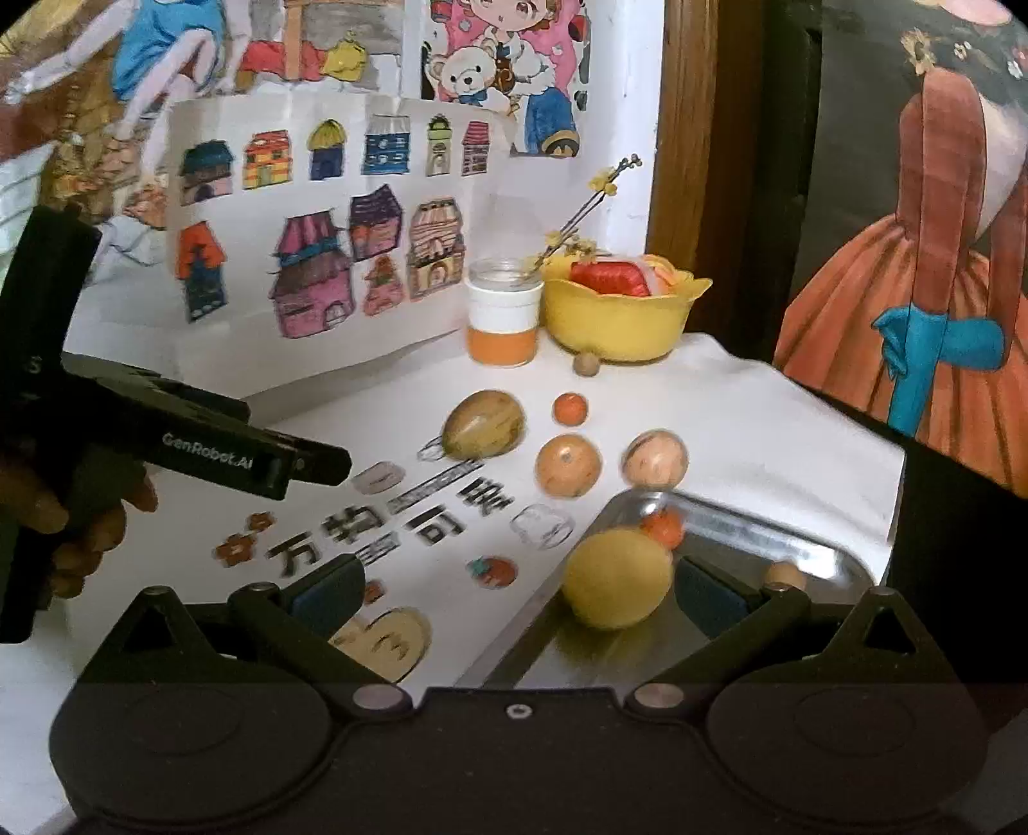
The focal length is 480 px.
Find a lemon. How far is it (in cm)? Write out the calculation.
Pixel: (617, 579)
Opposite edges: (583, 623), (647, 535)
Apparent size = √((647 − 583)² + (623 − 535)²) = 109 px
Physical size ≈ 5.9 cm
Depth = focal length × physical size / apparent size = 480 × 5.9 / 109 = 26.0 cm
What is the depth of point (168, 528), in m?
0.290
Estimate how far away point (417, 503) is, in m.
0.344
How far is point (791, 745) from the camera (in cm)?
4.1
